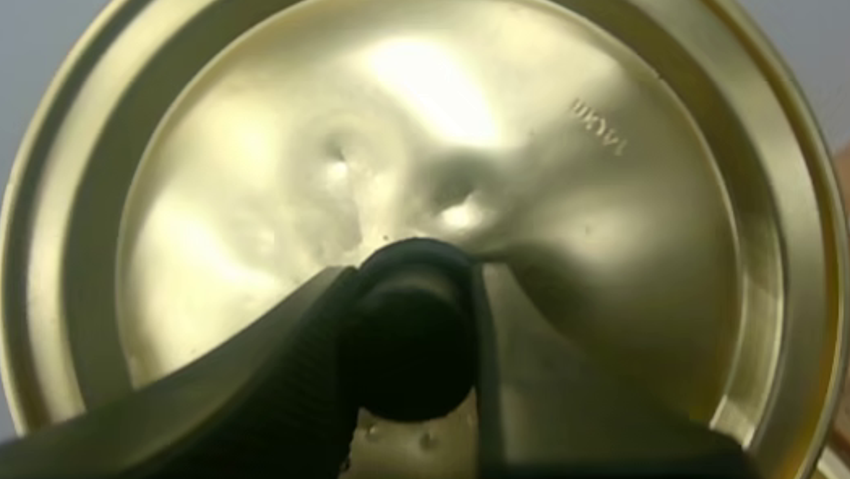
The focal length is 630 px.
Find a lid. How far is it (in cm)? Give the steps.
Pixel: (466, 60)
Opposite edges: (29, 130), (840, 209)
Span in pixels = sqrt((840 - 29)^2 + (209 - 130)^2) = 815 px
Real span: about 16.9 cm
Distance from the camera = focal length * real span / span in pixels = 630 * 16.9 / 815 = 13.1 cm
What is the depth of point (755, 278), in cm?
14.1
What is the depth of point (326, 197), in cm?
14.2
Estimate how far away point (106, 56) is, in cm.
12.9
